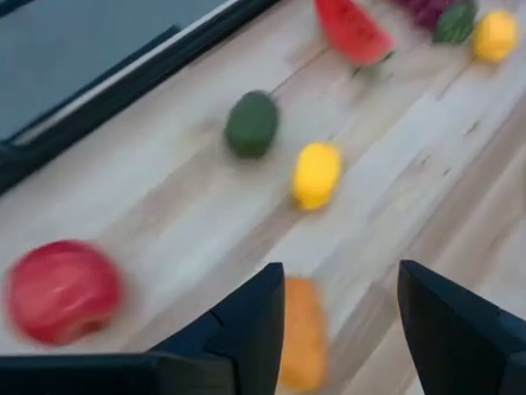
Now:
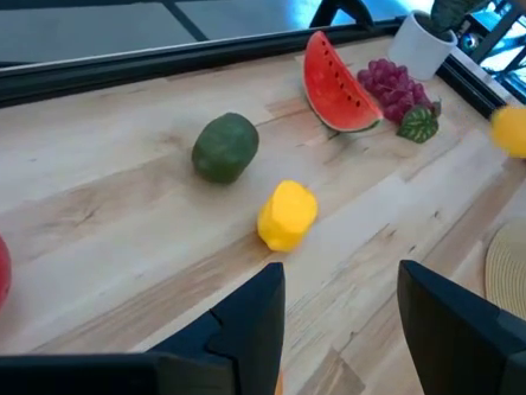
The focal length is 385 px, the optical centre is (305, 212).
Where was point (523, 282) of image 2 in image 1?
out of view
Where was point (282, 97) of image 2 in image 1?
[300, 44]
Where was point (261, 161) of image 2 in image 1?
[289, 122]
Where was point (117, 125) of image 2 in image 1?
[163, 127]
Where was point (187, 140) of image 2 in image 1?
[222, 122]
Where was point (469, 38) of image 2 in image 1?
out of view
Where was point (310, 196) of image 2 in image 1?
[334, 150]
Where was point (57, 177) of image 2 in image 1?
[132, 188]
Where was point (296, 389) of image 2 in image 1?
[342, 320]
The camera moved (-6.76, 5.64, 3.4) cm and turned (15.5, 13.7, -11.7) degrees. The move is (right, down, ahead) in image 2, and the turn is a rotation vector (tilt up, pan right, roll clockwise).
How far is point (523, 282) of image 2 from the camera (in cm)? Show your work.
In image 1: out of view, so can't triangulate
Depth ≈ 45.7 cm
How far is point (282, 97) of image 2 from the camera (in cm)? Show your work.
In image 1: (300, 44)
Lens distortion: small
Corrected for the turn = (300, 44) rotated by (-15.5, -13.7, 11.7) degrees = (233, 148)
Disparity in y = 148 − 97 = 51 px
Pixels from centre = 148 − 212 = -64 px
Depth = (focal length × move down − pixels from centre × move ahead) / disparity = (385 × 5.64 − (-64) × 3.4) / 51 = (2171.4 − (-217.6)) / 51 = 2389 / 51 = 46.8 cm
